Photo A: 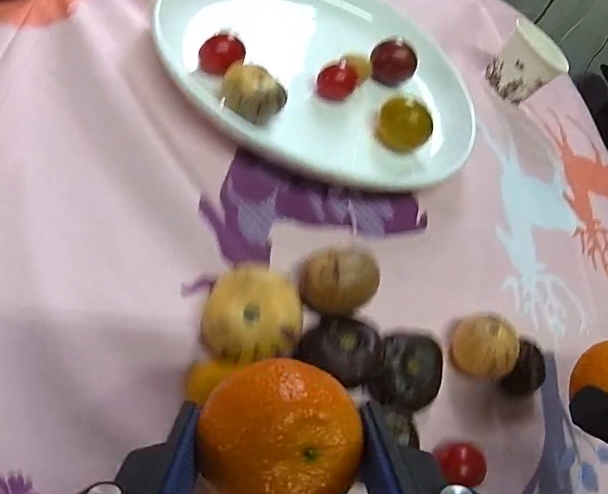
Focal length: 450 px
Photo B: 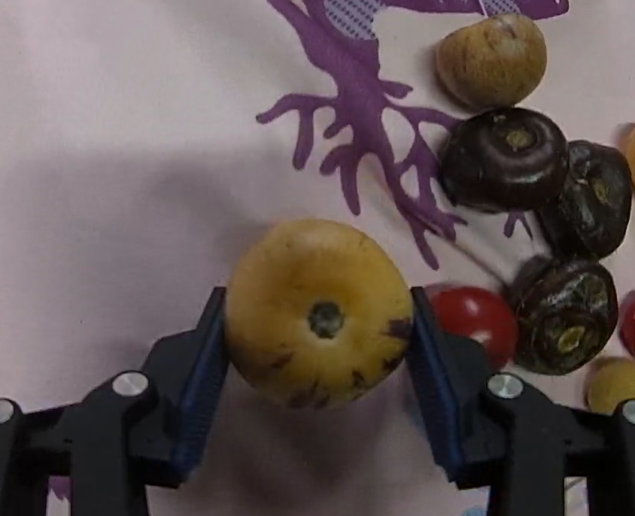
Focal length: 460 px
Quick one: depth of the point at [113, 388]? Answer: 80 mm.
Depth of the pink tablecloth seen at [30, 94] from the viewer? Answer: 130 mm.
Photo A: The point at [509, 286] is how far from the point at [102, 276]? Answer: 278 mm.
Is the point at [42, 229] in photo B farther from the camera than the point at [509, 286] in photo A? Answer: No.
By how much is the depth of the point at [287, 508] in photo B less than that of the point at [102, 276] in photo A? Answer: 69 mm.
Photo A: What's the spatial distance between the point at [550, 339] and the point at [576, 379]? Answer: 155 mm.
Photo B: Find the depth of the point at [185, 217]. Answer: 138 mm.
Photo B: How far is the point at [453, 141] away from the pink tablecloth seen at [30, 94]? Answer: 147 mm.
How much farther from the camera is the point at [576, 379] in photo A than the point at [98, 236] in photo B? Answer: 36 mm.
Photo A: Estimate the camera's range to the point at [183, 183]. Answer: 232 mm.
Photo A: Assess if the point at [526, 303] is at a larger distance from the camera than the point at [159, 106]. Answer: Yes.
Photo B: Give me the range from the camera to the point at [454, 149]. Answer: 143 mm.
